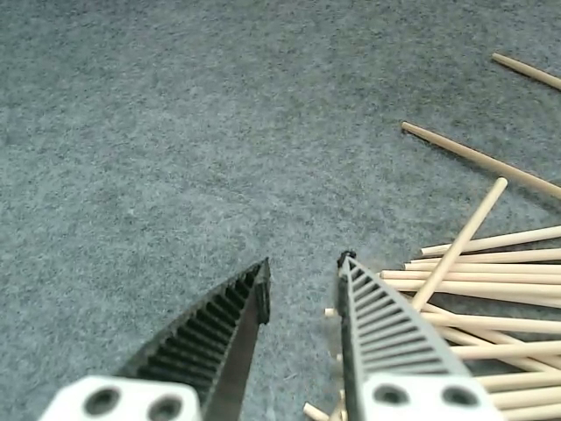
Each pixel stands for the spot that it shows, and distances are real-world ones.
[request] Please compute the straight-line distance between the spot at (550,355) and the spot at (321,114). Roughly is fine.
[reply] 177 mm
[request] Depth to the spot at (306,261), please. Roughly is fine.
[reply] 212 mm
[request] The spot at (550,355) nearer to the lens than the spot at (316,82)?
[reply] yes
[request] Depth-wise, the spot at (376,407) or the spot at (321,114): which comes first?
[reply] the spot at (376,407)
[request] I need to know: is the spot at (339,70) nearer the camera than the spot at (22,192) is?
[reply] no
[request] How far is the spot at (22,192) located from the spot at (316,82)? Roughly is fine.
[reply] 198 mm
